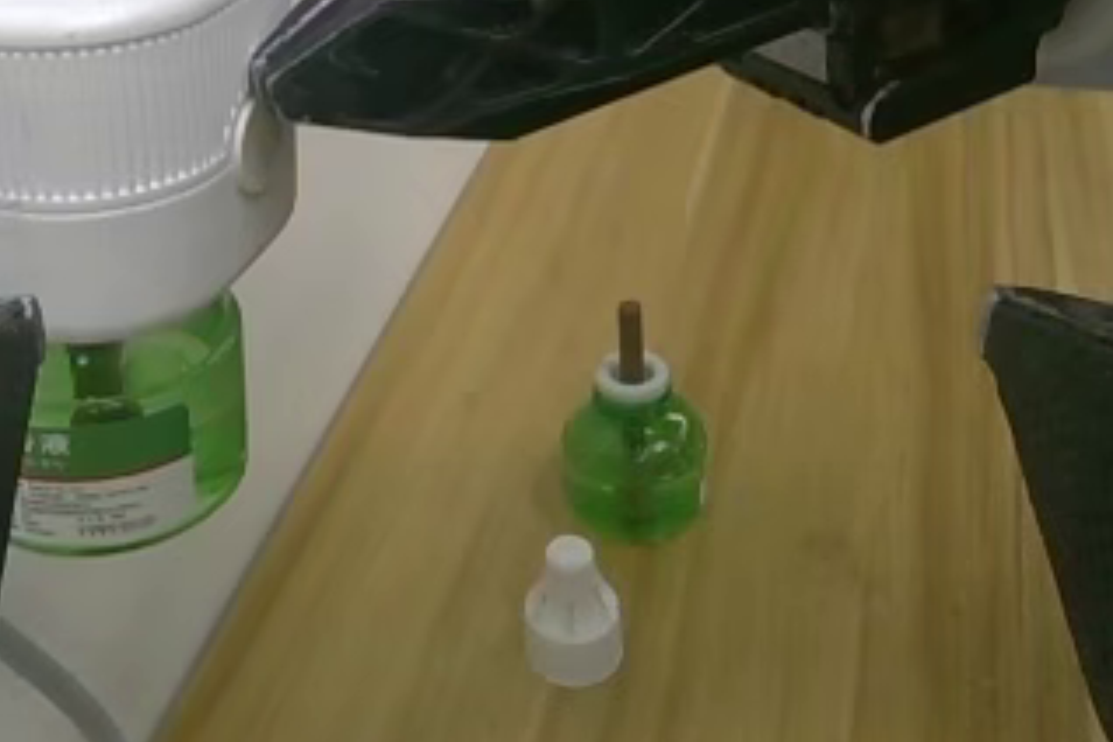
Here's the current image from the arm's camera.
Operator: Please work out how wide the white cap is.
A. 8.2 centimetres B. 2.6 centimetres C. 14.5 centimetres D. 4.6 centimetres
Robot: B
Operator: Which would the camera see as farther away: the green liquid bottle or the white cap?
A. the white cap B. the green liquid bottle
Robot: A
